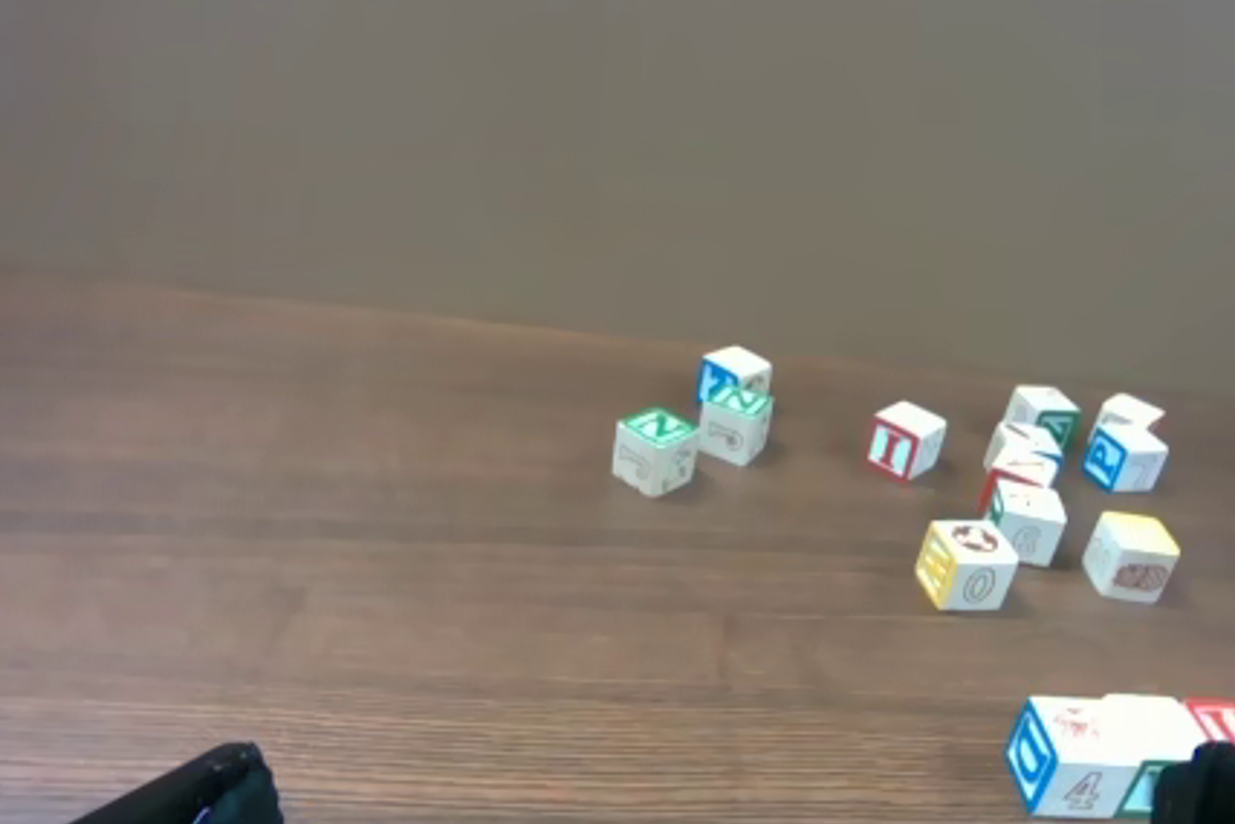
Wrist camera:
the green-faced cube at (657, 440) how wide
Measure in centimetres. No need to be exact. Return JSON.
=> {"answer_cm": 4}
